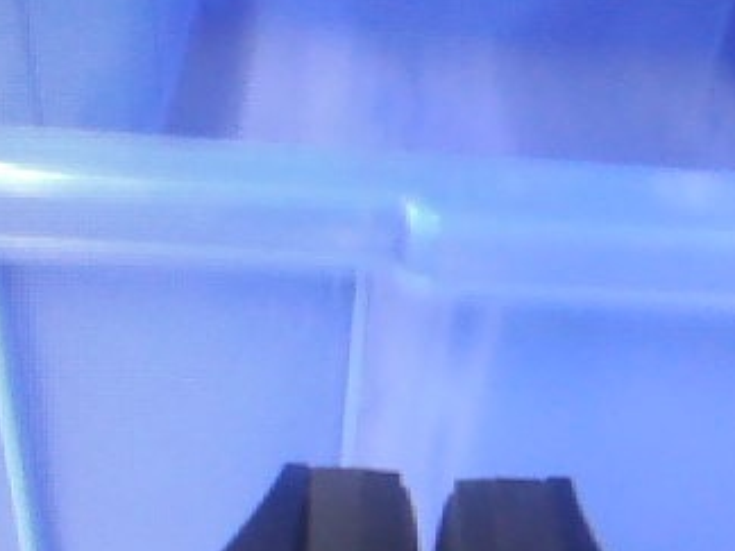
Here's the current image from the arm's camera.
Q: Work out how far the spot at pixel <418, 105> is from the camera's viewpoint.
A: 58.1 centimeters
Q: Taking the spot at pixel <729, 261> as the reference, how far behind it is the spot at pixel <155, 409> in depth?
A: 3.3 centimeters
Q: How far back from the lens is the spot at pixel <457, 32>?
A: 65.4 centimeters
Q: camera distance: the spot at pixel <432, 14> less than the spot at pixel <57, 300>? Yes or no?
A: no
